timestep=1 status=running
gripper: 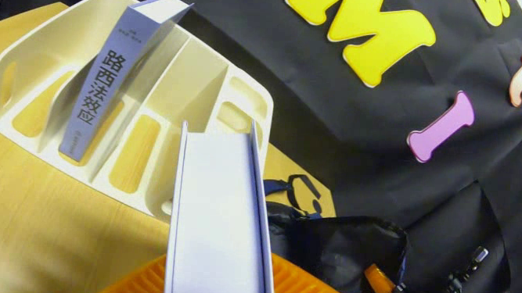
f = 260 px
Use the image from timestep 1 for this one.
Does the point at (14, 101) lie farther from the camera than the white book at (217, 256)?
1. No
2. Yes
2. Yes
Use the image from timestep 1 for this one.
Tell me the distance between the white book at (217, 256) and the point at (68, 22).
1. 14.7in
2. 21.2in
1. 14.7in
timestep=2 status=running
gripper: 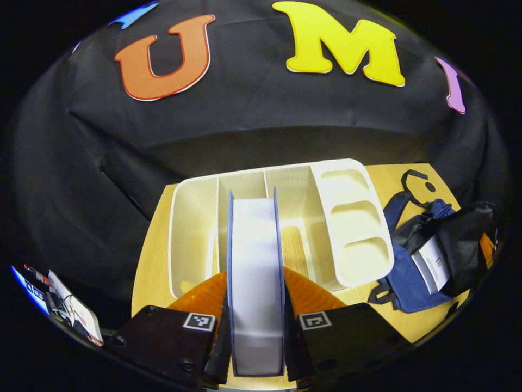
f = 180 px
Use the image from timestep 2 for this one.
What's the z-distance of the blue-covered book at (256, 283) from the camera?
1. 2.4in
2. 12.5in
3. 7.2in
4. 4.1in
4. 4.1in
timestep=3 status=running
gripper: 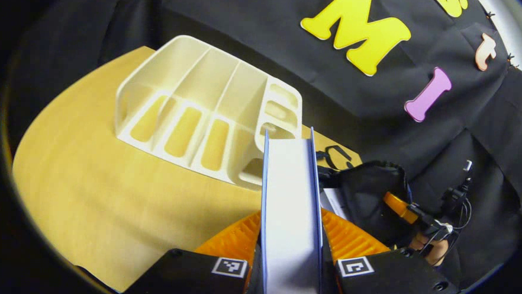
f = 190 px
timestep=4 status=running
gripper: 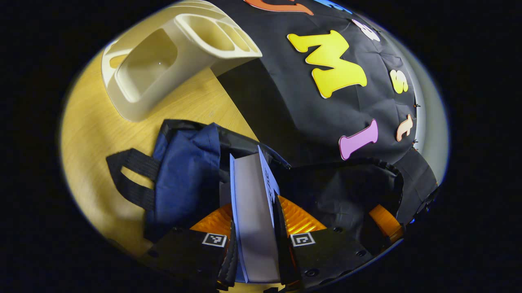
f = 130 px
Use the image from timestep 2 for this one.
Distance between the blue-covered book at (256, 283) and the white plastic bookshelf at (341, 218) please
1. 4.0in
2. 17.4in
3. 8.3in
3. 8.3in
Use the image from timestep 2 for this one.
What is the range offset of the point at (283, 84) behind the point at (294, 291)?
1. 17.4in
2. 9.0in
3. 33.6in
2. 9.0in
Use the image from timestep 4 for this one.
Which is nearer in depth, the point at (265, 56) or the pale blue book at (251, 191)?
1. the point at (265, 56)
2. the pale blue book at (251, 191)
2. the pale blue book at (251, 191)
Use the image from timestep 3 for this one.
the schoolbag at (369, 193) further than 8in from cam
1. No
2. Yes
2. Yes
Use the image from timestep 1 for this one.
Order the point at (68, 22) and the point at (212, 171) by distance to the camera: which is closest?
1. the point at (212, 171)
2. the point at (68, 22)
1. the point at (212, 171)
